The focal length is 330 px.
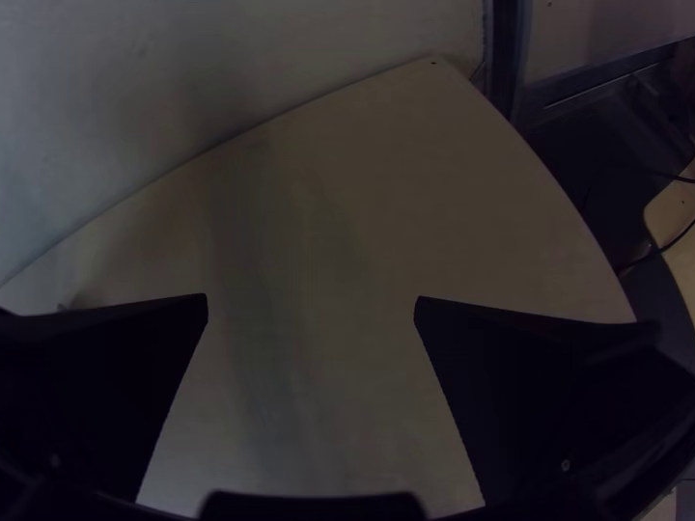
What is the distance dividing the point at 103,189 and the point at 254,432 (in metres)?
0.463

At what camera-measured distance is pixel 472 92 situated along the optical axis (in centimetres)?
38.3

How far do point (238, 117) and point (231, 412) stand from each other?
15.55 inches

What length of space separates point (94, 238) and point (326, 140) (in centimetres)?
42.6

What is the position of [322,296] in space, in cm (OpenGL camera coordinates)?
(-2.4, -3.6, -32.7)

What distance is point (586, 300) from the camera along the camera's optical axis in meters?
0.262

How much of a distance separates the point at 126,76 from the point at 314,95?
0.274 m

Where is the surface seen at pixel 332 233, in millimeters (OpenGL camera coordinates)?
(-16, 28, -351)

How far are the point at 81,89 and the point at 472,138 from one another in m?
0.514

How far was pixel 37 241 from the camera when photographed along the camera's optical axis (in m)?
0.471

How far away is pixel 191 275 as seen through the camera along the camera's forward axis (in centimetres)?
37.0

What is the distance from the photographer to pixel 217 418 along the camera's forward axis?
298mm

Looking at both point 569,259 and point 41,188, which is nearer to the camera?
point 569,259

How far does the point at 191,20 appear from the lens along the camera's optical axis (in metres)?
0.285

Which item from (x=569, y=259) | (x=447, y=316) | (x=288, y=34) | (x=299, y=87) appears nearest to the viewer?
(x=447, y=316)

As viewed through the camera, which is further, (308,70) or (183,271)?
(308,70)

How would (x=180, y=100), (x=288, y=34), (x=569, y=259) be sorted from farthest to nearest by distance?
1. (x=180, y=100)
2. (x=288, y=34)
3. (x=569, y=259)

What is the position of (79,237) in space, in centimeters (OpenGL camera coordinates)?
(-48.3, 2.6, -45.8)

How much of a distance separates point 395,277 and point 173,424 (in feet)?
0.954

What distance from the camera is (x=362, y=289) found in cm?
32.2

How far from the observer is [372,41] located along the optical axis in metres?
0.392

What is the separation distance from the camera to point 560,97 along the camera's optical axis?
0.602 metres

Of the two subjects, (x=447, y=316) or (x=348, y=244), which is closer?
(x=447, y=316)
